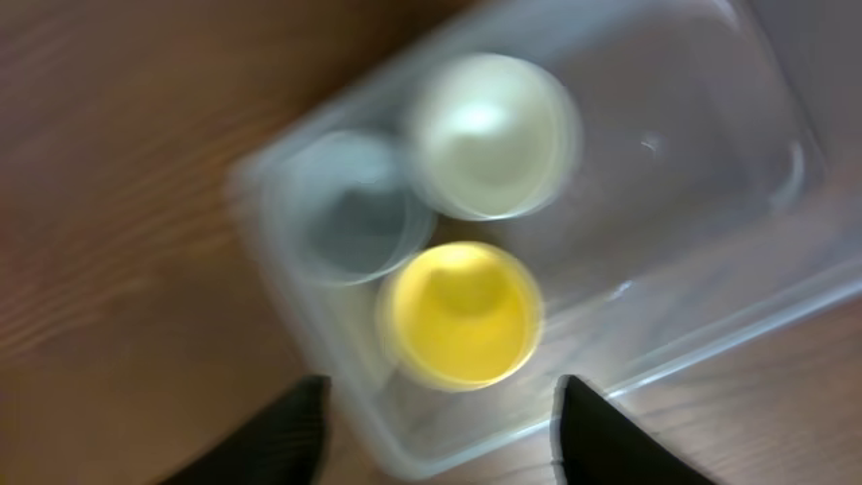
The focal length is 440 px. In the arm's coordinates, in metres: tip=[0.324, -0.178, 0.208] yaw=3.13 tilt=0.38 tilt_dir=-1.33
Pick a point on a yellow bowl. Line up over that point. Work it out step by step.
Yellow bowl: at (462, 298)
Spot straight below the gripper: (459, 278)
Offset right in the picture ~ 0.002 m
Offset up in the picture ~ -0.014 m
Picture right, in the arm's axes = (cos(yaw), sin(yaw)) = (cos(3.13), sin(3.13)) = (-1.000, 0.012)
Picture up, in the arm's axes = (-sin(yaw), cos(yaw)) = (-0.012, -1.000)
Move = offset right * picture right + offset up * picture up = 0.002 * (-1.000, 0.012) + (-0.014) * (-0.012, -1.000) = (-0.002, 0.014) m
Target = tip + move = (0.324, -0.178) + (-0.002, 0.014) = (0.322, -0.164) m
Length of the move = sqrt((-0.002)**2 + 0.014**2) = 0.014 m
Lined up already (within 0.02 m)? 0.014 < 0.02, so yes
